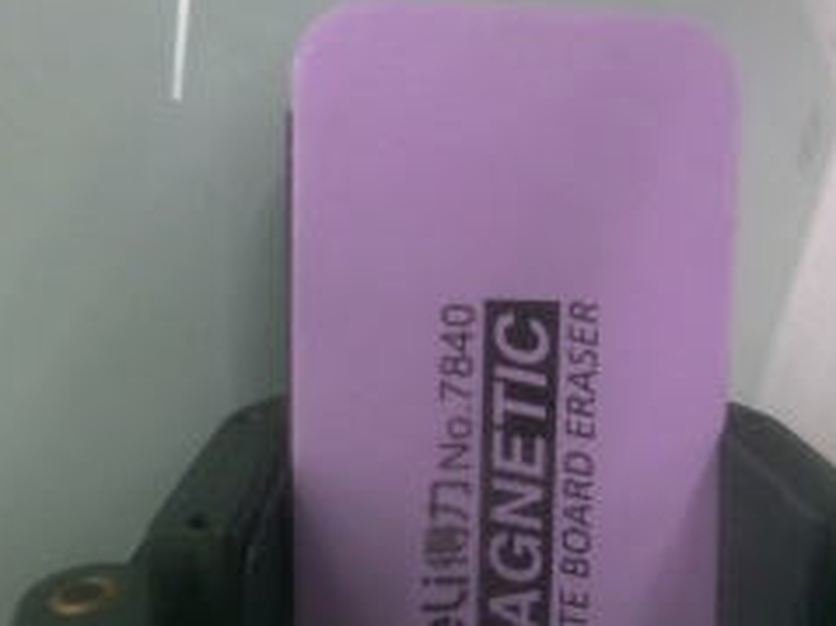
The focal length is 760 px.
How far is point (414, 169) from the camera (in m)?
0.080
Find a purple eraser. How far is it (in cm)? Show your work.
Position in the image: (519, 134)
Endpoints: (295, 413), (722, 418)
Apparent size = sqrt((722 - 295)**2 + (418 - 413)**2) = 427 px
Physical size ~ 4.8 cm
Distance = focal length * physical size / apparent size = 760 * 4.8 / 427 = 8.5 cm
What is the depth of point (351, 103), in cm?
7.9
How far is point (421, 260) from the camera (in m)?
0.081
